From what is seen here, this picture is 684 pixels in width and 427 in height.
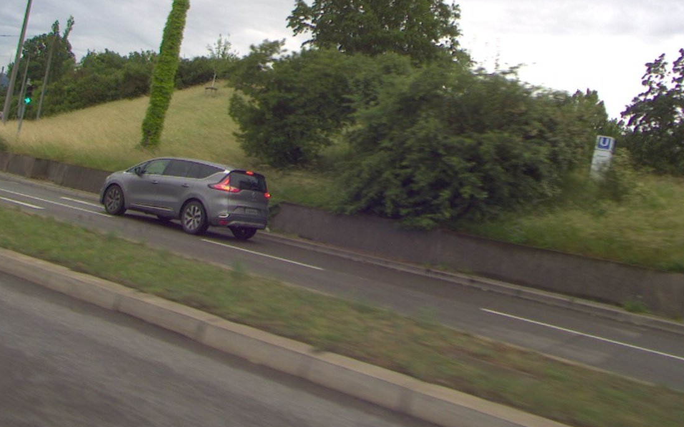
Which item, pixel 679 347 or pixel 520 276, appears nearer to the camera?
pixel 679 347

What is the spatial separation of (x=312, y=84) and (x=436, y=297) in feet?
31.5

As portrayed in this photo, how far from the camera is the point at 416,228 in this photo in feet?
48.0

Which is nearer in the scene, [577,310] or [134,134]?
[577,310]

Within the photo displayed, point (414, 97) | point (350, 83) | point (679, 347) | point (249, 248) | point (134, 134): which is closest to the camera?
point (679, 347)

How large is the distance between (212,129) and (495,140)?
16434 millimetres

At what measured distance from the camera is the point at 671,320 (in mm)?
11582

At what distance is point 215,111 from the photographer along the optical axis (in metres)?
31.6

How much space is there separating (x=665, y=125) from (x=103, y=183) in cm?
3756

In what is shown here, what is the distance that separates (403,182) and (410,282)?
3587mm

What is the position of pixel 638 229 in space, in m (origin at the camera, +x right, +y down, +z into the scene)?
(6.20, 0.31, 13.10)

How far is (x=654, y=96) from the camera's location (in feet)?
140

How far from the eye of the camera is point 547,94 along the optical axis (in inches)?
652

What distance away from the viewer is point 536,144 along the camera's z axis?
15455 mm

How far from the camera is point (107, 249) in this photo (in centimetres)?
754

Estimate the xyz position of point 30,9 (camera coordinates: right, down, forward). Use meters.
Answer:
(-21.35, -13.42, 40.76)

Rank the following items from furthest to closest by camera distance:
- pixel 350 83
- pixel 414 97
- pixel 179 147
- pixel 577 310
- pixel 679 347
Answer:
pixel 179 147 → pixel 350 83 → pixel 414 97 → pixel 577 310 → pixel 679 347

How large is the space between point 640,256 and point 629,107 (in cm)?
3589

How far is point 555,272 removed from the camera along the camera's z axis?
1297 cm

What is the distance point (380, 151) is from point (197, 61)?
4456 cm

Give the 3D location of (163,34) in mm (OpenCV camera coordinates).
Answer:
(-6798, -6581, 22921)

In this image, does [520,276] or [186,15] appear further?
[186,15]

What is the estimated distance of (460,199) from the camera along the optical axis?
1446 centimetres
